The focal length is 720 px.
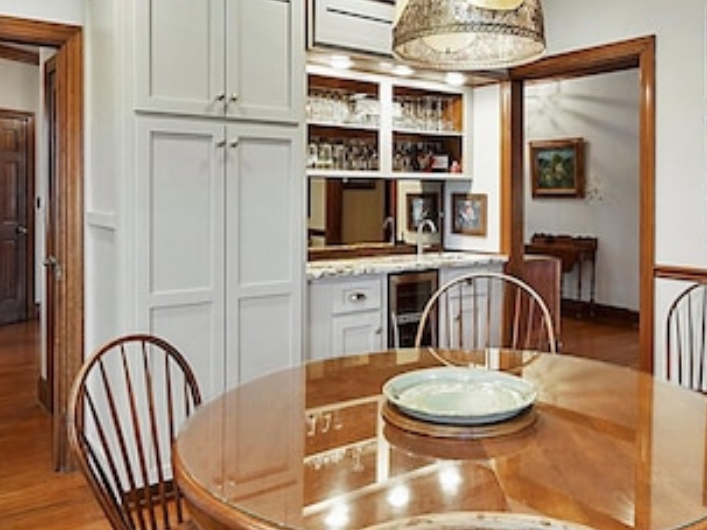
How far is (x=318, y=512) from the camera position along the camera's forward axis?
127 centimetres

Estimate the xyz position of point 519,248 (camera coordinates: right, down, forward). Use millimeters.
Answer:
(1030, -108, 4312)

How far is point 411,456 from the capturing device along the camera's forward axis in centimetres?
149

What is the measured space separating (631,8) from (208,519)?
10.4ft

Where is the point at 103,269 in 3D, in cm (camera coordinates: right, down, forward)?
(-107, 1, 329)

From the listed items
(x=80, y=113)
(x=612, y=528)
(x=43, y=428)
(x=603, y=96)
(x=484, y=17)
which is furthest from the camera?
(x=603, y=96)

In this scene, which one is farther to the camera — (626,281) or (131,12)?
(626,281)

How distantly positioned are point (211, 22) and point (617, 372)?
7.16ft

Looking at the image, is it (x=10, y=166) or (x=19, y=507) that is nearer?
(x=19, y=507)

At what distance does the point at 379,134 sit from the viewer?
4.17m

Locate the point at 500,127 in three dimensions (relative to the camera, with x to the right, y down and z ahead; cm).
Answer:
(93, -86, 433)

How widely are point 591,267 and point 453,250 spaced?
3234 millimetres

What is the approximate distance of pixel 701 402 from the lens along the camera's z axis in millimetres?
1804

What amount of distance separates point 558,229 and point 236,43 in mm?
5402

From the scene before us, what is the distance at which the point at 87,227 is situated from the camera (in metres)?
3.45

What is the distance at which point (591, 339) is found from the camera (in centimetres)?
618

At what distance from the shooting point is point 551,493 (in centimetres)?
129

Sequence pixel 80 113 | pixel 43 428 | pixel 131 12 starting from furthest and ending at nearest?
pixel 43 428
pixel 80 113
pixel 131 12

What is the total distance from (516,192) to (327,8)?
5.38 ft

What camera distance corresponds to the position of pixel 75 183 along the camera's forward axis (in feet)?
11.4

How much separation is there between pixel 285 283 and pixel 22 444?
1652 millimetres

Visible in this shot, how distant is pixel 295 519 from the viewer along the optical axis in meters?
1.25

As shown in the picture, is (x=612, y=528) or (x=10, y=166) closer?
(x=612, y=528)
